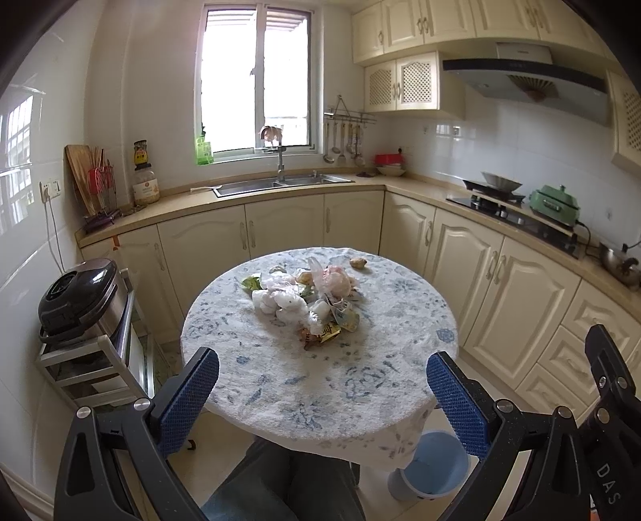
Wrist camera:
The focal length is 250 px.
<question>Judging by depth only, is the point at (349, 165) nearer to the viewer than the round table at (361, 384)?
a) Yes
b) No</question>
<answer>b) No</answer>
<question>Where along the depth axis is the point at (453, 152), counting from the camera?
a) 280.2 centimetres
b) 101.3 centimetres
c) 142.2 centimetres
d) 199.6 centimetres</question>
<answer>c) 142.2 centimetres</answer>
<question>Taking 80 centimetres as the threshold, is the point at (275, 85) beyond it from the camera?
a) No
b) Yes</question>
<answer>b) Yes</answer>
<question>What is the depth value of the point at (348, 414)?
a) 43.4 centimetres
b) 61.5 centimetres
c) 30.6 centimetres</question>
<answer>c) 30.6 centimetres</answer>
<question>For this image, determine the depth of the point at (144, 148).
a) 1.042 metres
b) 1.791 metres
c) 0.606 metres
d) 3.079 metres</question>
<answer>a) 1.042 metres</answer>
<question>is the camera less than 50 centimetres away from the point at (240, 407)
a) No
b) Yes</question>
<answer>b) Yes</answer>
